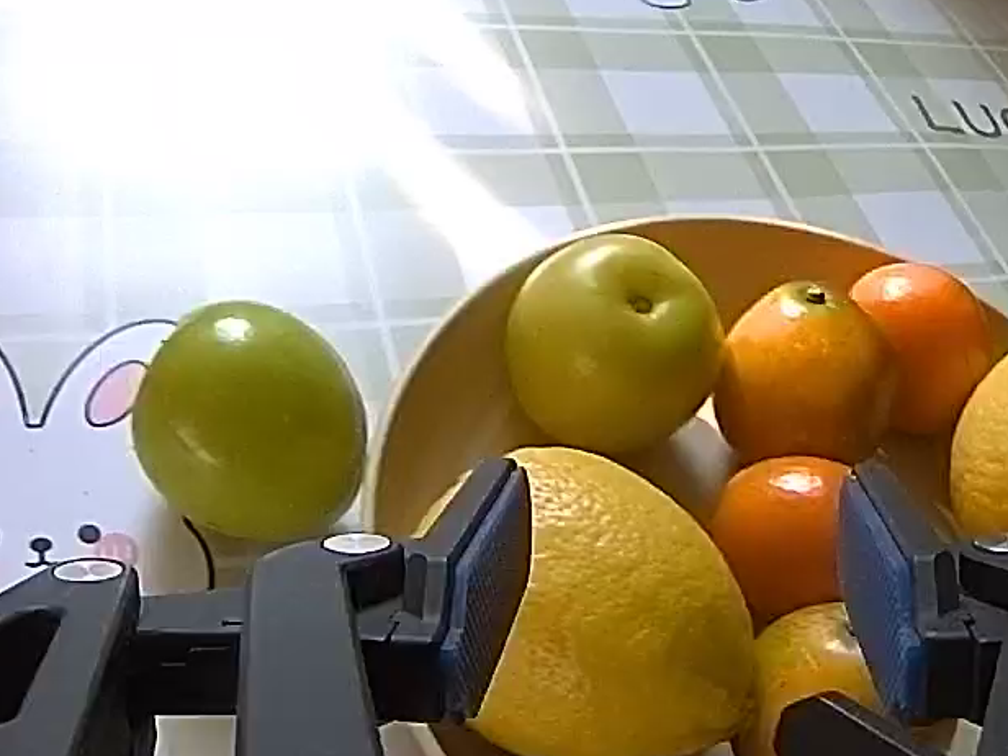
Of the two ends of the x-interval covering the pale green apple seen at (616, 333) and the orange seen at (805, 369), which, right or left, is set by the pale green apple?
Left.
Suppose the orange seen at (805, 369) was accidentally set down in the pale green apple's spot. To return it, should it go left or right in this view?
Right.
